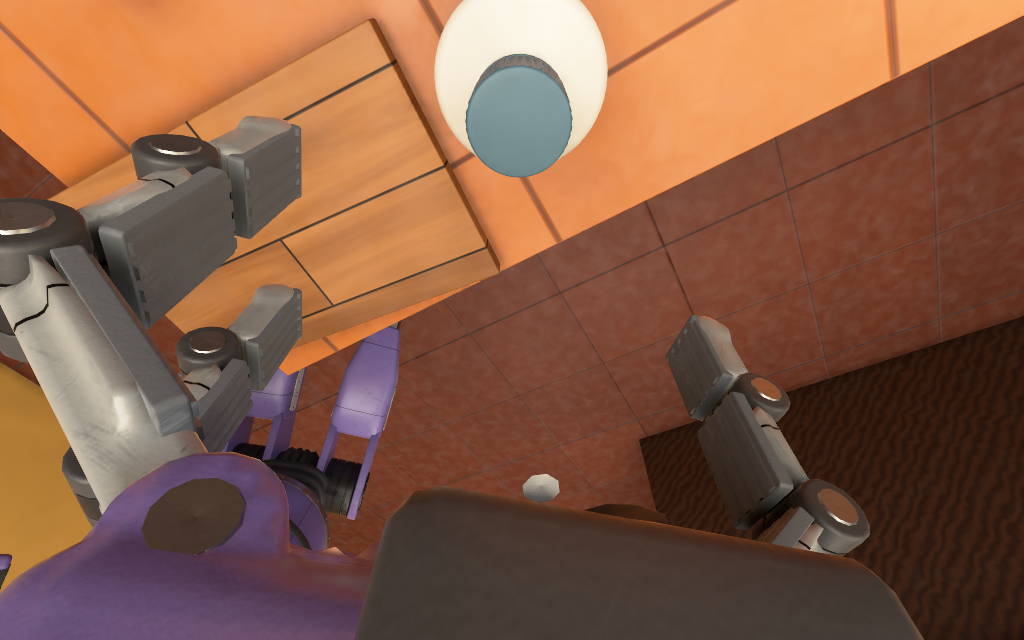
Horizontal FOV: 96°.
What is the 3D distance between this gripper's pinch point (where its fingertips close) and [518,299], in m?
1.41

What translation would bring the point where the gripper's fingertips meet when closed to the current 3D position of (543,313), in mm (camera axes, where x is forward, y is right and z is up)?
(1439, 113, 13)

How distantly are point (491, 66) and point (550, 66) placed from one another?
0.02 meters

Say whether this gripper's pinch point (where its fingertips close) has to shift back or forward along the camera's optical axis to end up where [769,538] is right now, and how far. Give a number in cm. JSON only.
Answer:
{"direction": "back", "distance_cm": 6.0}

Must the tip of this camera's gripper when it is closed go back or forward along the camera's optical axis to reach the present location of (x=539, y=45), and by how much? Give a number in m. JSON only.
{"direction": "forward", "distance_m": 0.039}

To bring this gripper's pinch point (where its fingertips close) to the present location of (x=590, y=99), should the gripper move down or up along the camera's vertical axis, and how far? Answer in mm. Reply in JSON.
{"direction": "up", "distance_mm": 95}

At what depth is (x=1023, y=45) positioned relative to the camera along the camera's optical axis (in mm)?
1092

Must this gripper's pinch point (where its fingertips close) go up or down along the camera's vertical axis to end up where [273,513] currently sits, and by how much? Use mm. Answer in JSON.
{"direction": "down", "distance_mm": 28}

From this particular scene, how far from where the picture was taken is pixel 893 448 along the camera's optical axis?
146.9 centimetres

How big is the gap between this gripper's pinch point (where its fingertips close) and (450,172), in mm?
261

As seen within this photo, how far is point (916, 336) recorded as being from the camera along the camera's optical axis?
1.62 metres

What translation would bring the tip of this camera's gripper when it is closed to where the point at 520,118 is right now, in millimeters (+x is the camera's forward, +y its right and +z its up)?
(7, 7, 61)

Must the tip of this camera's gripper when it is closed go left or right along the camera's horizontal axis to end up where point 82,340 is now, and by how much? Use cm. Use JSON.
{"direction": "left", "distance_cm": 4.6}

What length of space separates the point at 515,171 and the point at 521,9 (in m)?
0.08

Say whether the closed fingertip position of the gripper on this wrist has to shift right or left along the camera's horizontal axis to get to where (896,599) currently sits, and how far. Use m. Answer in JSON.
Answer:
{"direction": "right", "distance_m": 0.027}

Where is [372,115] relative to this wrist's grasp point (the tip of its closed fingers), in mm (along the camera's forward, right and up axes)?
(199, -103, 147)

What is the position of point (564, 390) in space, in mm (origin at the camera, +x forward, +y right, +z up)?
(1815, 207, -278)

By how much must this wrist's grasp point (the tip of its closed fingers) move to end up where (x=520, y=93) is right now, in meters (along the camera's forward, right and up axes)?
(0.003, 0.007, 0.068)

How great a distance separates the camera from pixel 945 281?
1.48 m

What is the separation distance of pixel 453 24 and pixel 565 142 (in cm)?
9.2
